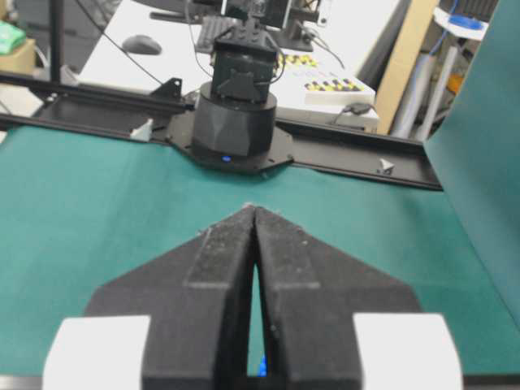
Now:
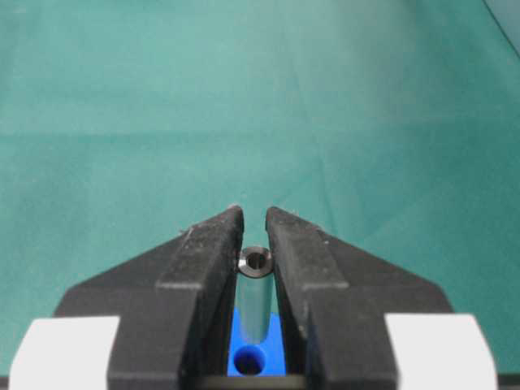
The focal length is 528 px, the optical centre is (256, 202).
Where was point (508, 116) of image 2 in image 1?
[470, 291]
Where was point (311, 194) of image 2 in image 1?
hidden
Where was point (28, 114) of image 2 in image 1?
[184, 239]
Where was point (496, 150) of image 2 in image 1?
[460, 308]
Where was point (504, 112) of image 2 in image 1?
[468, 289]
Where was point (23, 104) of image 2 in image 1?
[181, 233]
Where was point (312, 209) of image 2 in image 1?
hidden
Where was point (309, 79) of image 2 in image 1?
[347, 250]
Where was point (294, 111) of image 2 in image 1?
hidden
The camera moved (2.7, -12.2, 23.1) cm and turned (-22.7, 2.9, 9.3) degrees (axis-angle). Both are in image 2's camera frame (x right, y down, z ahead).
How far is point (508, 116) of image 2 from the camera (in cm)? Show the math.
Same point in image 1: (470, 291)
Lens distortion: small
Corrected for the turn = (470, 291) rotated by (22.7, -2.9, -9.3) degrees = (439, 46)
Shift in y = 46 - 116 = -70 px
Pixels from centre = 46 - 202 = -156 px
Depth = (focal length * move down - pixels from centre * move ahead) / shift = (528 * (-12.2) - (-156) * 23.1) / (-70) = (-6441.6 - (-3603.6)) / (-70) = -2838 / (-70) = 40.5 cm
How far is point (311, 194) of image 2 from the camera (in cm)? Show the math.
Same point in image 1: hidden, so can't triangulate
Depth ≈ 33.9 cm
